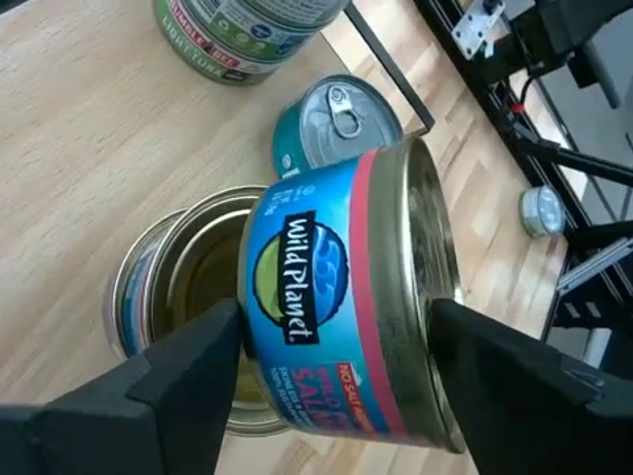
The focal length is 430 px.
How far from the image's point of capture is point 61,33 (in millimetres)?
199

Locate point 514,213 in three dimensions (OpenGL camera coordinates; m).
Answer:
(0.322, 0.040, -0.707)

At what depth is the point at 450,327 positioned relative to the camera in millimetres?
94

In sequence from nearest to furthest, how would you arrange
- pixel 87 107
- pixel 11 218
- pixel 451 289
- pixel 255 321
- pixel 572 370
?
pixel 572 370 < pixel 255 321 < pixel 451 289 < pixel 11 218 < pixel 87 107

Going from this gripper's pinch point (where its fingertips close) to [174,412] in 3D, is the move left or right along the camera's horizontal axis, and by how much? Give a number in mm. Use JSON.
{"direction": "left", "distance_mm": 27}

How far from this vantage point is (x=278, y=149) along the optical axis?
0.256 metres

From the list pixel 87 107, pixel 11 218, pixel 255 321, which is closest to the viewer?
pixel 255 321

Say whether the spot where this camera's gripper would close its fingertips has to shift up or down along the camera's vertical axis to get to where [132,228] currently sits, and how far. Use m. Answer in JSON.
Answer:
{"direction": "up", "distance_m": 0.024}

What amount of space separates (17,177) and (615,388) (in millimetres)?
214

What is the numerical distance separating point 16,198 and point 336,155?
163 millimetres

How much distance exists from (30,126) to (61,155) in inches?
0.67

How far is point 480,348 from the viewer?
0.270 ft

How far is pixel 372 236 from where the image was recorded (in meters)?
0.089

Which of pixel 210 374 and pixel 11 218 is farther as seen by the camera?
pixel 11 218

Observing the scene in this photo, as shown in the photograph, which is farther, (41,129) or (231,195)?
(41,129)

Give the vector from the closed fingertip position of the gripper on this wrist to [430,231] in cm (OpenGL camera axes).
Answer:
(2.6, 2.2, -1.1)

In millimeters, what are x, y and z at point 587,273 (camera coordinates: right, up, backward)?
(463, -62, -743)

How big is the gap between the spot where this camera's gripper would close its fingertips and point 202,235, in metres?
0.055

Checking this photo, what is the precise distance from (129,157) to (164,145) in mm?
19

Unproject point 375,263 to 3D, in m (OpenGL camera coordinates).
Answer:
(0.012, -0.005, -0.087)

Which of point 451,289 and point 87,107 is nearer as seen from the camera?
point 451,289

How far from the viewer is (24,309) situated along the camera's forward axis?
17.4 centimetres

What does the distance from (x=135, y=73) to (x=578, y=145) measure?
336.7 centimetres

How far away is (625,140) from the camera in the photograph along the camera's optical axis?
3.501 metres

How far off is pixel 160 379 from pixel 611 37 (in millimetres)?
1143

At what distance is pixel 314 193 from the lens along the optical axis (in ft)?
0.336

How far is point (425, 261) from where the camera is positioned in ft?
0.373
